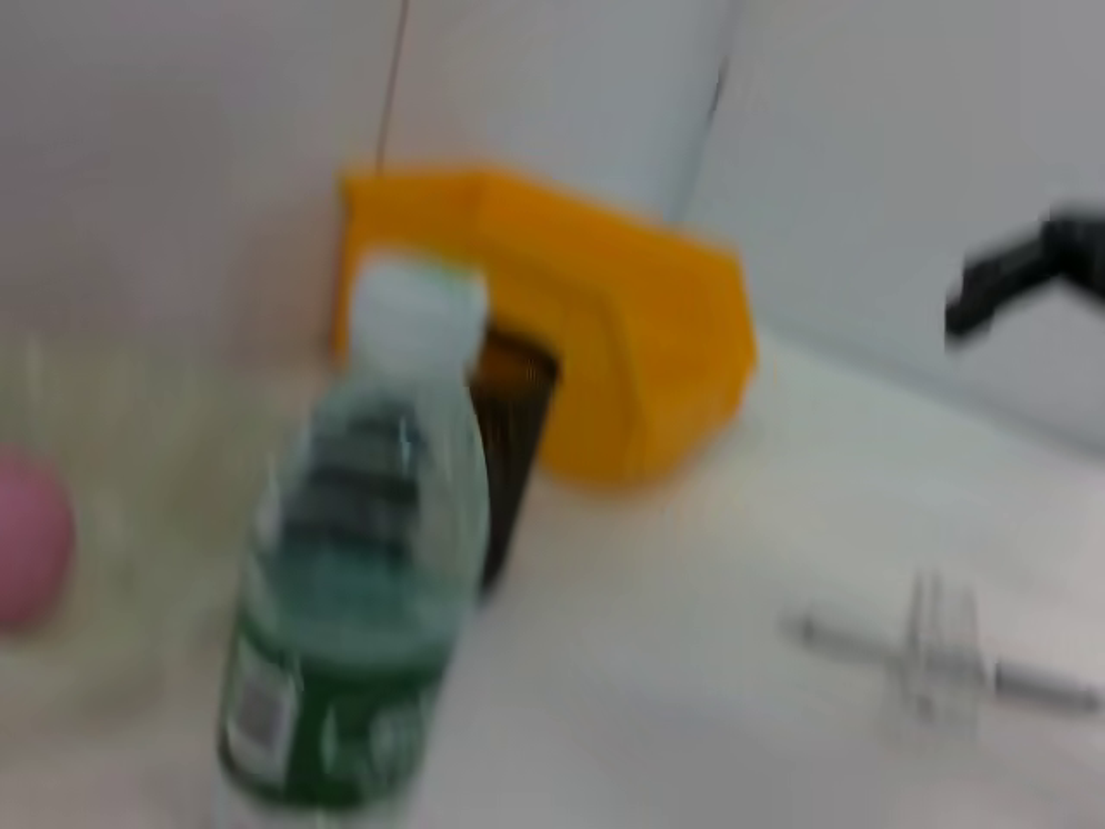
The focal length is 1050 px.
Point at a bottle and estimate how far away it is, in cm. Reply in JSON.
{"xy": [370, 544], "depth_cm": 25.3}
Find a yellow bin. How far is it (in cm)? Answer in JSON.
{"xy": [643, 315], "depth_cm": 63.0}
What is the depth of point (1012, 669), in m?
0.49
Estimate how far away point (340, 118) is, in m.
0.56
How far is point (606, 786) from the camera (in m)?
0.35
